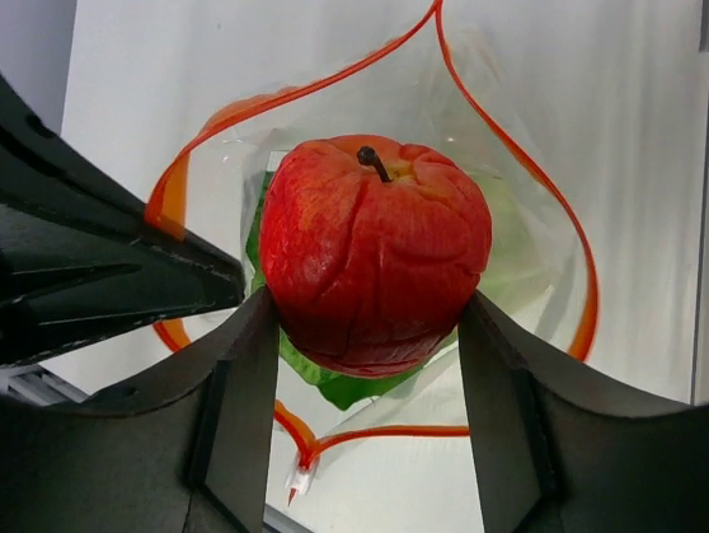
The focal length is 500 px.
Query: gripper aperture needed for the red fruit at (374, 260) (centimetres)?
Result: 5.9
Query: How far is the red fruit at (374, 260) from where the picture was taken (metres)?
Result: 0.118
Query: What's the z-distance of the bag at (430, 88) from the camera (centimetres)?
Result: 36.9
